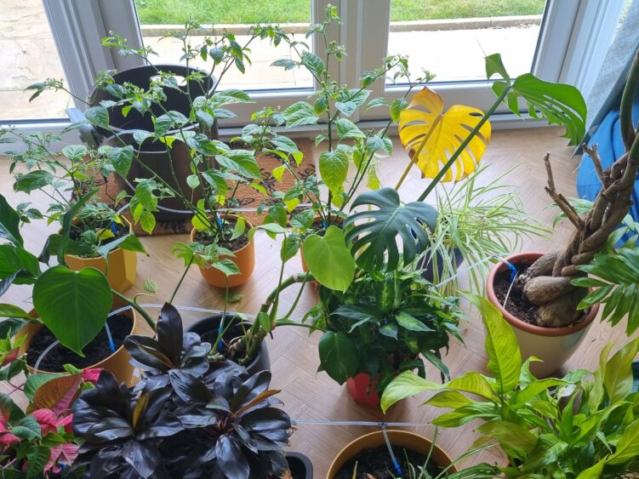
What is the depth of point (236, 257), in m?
1.71
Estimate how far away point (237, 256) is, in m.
1.71
